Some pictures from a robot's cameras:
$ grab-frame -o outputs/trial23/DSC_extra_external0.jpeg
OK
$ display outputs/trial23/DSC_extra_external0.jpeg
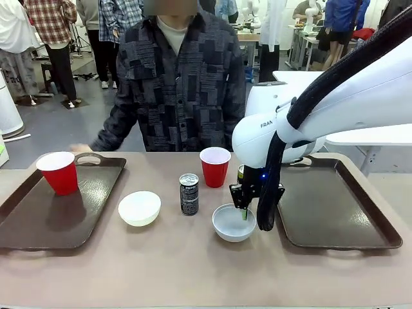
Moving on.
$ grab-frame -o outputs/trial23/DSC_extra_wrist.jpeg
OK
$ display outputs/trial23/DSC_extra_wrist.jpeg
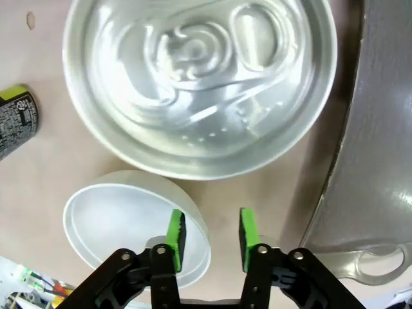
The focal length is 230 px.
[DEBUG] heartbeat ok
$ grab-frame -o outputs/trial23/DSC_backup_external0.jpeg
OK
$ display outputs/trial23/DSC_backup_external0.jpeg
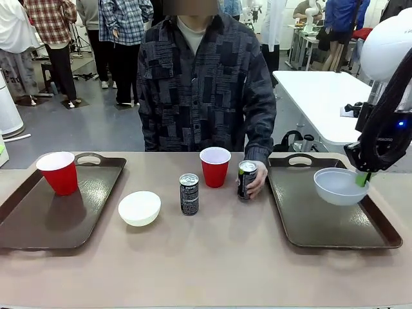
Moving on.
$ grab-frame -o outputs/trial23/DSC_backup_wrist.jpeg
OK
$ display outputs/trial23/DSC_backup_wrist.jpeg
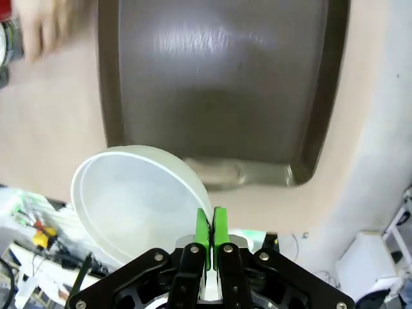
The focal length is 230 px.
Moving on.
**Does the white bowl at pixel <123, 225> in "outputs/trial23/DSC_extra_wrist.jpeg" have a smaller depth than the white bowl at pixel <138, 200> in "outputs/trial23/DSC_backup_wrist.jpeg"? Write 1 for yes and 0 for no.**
0

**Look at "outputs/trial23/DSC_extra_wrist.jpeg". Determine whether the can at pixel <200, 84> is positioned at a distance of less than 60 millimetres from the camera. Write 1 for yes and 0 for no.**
0

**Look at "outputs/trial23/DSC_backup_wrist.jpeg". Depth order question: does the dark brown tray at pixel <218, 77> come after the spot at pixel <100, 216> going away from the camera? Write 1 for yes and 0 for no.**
1

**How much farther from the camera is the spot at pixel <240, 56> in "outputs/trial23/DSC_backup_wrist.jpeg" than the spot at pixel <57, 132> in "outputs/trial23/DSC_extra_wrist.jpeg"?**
85 millimetres

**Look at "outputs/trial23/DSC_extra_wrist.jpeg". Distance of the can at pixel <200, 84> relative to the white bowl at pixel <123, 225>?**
141 millimetres

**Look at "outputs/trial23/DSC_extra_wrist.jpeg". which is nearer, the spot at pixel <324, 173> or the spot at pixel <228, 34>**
the spot at pixel <228, 34>

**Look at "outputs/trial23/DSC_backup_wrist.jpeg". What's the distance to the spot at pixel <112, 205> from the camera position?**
169 millimetres

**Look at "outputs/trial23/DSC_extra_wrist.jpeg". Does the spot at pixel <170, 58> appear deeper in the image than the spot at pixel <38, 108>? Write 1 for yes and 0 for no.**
0

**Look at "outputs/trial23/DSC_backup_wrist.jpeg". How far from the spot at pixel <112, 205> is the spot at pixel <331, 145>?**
284 millimetres

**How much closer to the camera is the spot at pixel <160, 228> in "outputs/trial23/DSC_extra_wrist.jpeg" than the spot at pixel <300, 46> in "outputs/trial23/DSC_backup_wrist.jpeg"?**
36 millimetres

